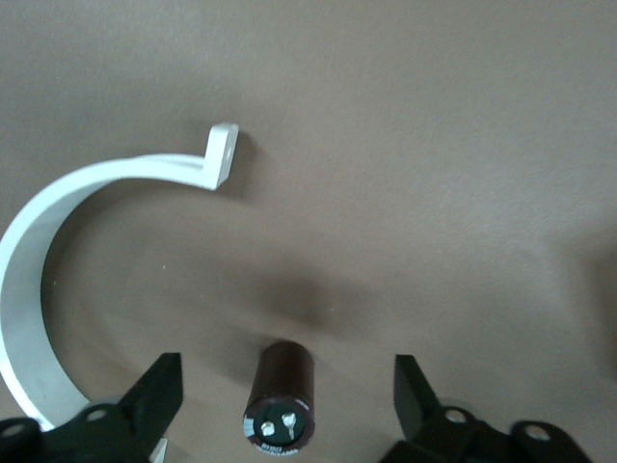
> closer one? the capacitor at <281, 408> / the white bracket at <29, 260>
capacitor
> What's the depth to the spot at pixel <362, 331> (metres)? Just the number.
0.189
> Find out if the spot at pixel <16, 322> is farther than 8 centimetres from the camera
Yes
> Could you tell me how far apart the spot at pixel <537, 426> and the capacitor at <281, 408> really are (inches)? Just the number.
3.5
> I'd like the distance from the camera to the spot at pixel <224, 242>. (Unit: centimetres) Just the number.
18.1
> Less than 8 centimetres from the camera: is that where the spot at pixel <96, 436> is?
No
